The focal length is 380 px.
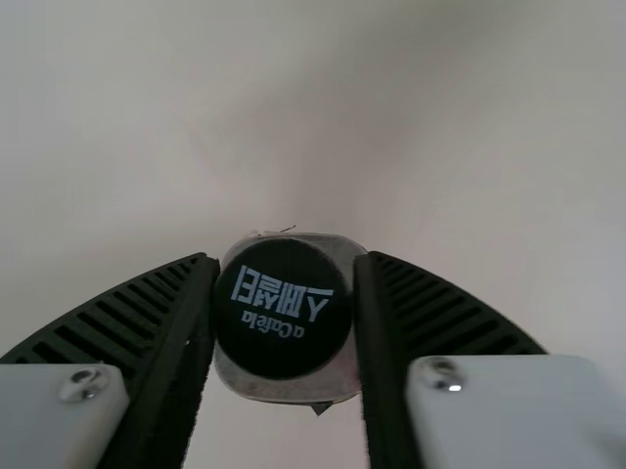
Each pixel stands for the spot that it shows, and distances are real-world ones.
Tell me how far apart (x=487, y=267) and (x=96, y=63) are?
342 mm

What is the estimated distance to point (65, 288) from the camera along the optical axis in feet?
0.867

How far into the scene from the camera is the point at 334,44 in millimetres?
313

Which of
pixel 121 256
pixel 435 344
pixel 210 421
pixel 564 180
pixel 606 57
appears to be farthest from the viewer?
pixel 606 57

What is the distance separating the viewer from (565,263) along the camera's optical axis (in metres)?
0.276

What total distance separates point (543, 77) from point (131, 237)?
347 millimetres

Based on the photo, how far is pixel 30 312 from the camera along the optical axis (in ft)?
0.853

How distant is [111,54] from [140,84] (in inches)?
1.50

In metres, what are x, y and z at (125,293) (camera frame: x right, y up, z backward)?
(-0.048, -0.017, -0.097)

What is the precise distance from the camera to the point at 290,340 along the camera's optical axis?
0.108 m

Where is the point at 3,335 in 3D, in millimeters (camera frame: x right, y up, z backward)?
(-210, -73, -256)

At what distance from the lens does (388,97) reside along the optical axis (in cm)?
30.3

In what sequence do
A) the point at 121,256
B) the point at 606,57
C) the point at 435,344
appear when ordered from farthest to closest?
the point at 606,57
the point at 121,256
the point at 435,344

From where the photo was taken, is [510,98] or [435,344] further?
[510,98]

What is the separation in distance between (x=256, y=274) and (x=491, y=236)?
0.224m

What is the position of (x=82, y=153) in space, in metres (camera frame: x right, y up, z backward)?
(-0.175, 0.057, -0.287)

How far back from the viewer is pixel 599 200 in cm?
28.7

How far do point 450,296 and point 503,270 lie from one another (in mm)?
206

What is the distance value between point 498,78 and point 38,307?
0.387 m

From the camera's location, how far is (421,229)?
0.279 metres

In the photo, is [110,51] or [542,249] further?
[110,51]

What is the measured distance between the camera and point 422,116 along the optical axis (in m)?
0.300

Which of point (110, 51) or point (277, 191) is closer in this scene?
point (277, 191)
